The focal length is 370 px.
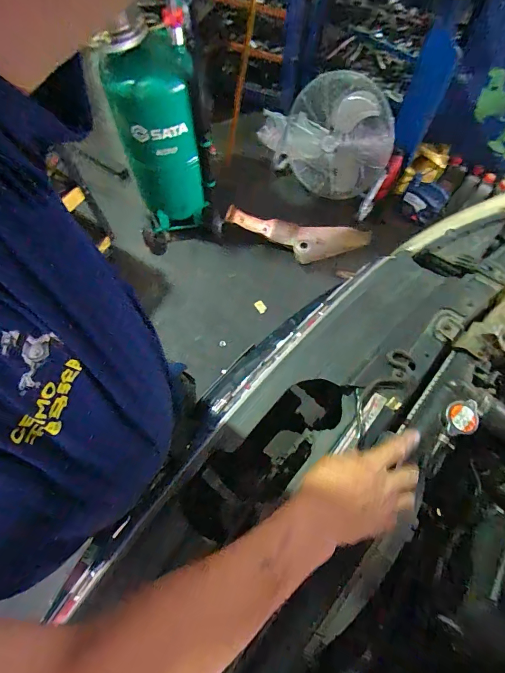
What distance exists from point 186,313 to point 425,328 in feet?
4.368

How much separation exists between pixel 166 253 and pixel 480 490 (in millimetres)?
1656

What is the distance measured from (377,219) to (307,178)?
45.2cm

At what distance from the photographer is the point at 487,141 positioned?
1821mm

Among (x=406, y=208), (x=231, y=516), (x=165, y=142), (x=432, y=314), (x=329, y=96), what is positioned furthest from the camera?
(x=406, y=208)

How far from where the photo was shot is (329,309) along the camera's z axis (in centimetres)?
69.4

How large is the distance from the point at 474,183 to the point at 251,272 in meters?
1.141

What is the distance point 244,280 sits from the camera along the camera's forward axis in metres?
1.878

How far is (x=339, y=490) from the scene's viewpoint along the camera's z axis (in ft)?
1.306

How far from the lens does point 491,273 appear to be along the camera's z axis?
67.0 centimetres

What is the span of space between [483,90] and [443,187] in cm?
42.6

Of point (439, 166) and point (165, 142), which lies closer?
point (165, 142)

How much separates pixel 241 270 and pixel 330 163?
2.364ft

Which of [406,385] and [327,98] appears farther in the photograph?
[327,98]

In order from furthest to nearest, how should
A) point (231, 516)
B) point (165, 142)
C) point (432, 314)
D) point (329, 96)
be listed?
point (329, 96), point (165, 142), point (432, 314), point (231, 516)

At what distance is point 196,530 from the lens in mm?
518

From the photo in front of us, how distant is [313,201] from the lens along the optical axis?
6.994 ft

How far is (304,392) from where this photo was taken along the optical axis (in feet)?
2.006

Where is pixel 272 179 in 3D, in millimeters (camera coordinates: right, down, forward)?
(120, -958, 2257)

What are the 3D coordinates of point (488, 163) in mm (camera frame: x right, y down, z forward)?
(1175, -863, 1845)

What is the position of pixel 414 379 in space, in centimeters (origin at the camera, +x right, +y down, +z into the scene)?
(25.4, 6.8, 58.0)

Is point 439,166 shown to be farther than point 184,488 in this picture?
Yes

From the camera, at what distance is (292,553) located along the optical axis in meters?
0.361
